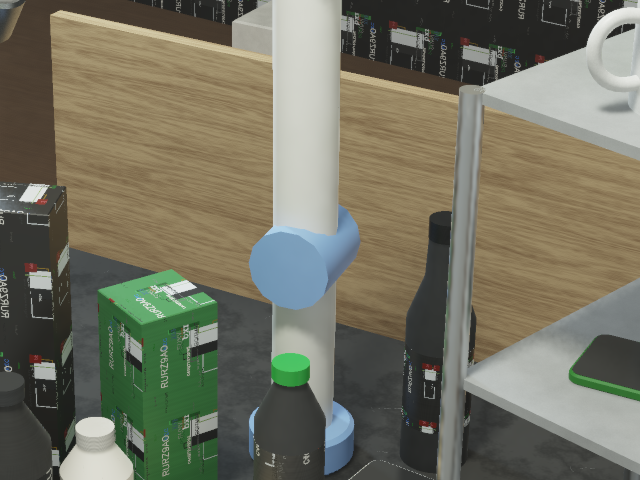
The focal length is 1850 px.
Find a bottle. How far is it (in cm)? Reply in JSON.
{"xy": [289, 425], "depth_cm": 144.0}
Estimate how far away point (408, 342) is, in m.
1.58
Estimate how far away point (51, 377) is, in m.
1.46
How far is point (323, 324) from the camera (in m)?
1.56
